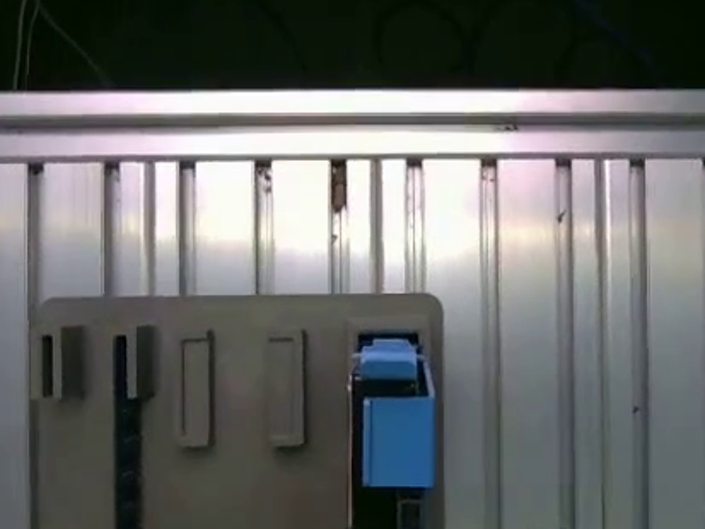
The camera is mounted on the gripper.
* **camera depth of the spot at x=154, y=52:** 119.7 cm
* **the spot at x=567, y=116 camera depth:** 35.9 cm
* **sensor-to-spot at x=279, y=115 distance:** 36.6 cm
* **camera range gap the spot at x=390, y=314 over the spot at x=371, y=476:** 15.4 cm
